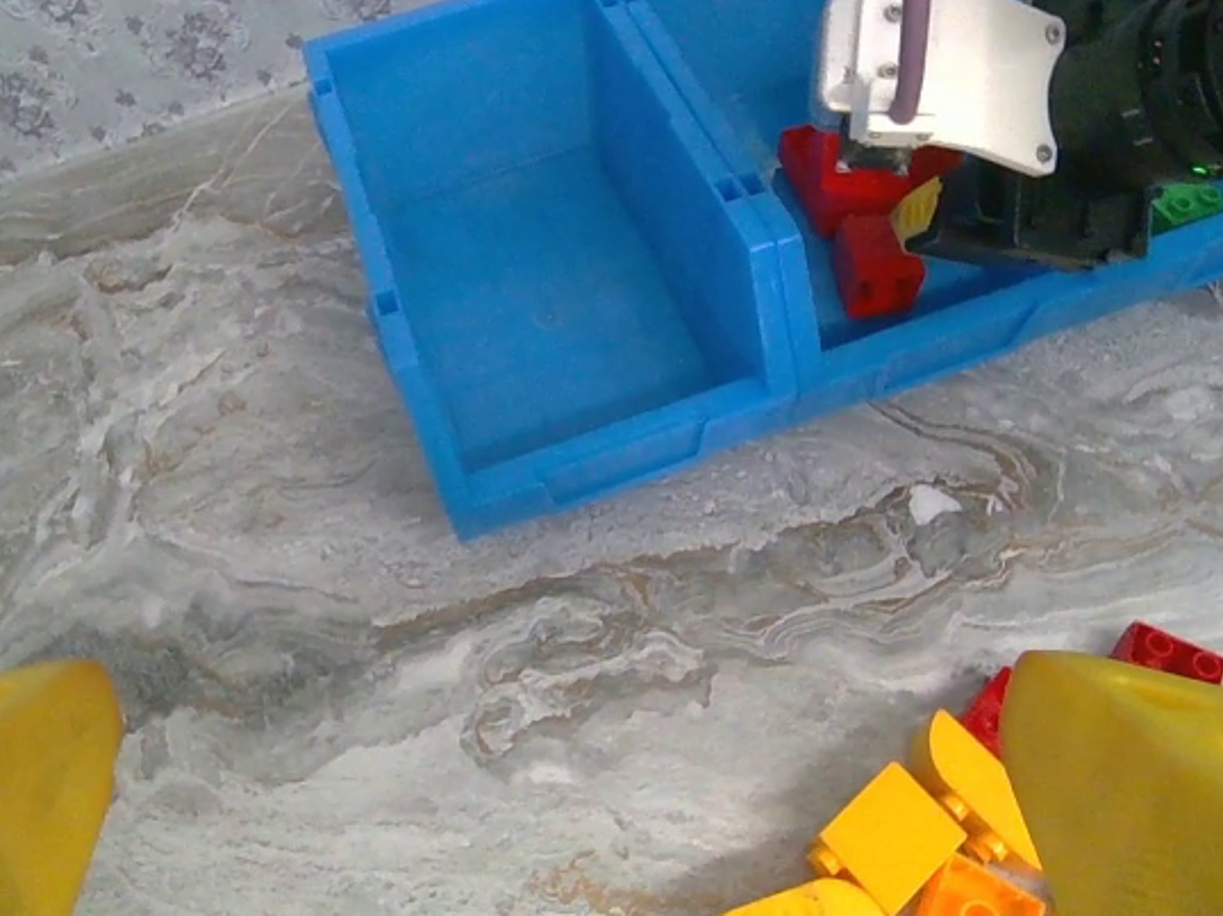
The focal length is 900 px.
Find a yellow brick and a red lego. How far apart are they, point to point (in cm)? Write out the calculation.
Yellow brick: at (889, 837), depth ≈ 30.1 cm
Red lego: at (880, 278), depth ≈ 42.2 cm
Offset in the image plane ≈ 20.7 cm
Depth offset = 42.2 - 30.1 = 12.1 cm
Straight-line distance = √(offset in the image plane² + depth offset²) = √(20.7² + 12.1²) = 24.0 cm
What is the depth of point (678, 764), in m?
0.349
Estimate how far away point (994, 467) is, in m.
0.401
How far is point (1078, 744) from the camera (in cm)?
8.0
